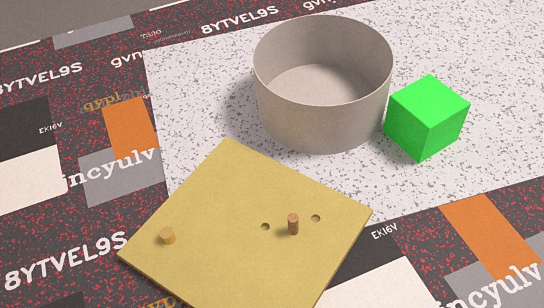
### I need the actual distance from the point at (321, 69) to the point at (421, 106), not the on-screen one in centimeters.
14.7 cm

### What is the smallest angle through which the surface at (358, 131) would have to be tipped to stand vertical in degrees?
1 deg

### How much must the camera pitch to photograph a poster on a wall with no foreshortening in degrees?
51 deg

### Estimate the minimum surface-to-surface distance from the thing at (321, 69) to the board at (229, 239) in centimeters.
2.5 cm

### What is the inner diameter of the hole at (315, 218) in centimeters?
0.8 cm

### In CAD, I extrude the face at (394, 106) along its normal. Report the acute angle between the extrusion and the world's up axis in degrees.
90 deg

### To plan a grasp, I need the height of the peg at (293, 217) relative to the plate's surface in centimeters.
2.2 cm

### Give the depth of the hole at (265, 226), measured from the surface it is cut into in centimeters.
0.5 cm

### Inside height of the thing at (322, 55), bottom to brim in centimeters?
6.6 cm

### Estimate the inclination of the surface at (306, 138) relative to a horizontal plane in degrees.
89 deg

